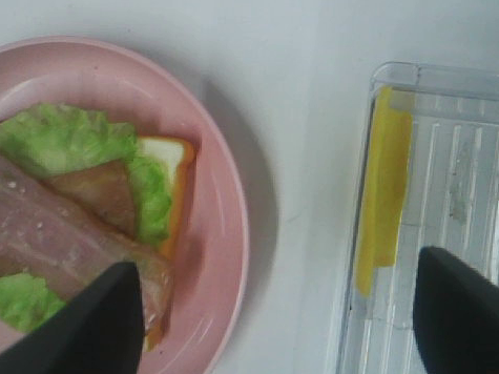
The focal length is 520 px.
> Estimate the left/right move needed to align the gripper with the sandwich located at column 59, row 208. Measure in m. Roughly is fine. Just the number. Use signs: + is right.
-0.10
> In this picture, how far from the camera is the sandwich located at column 59, row 208, in m? Roughly is fine. Just the number.
0.27
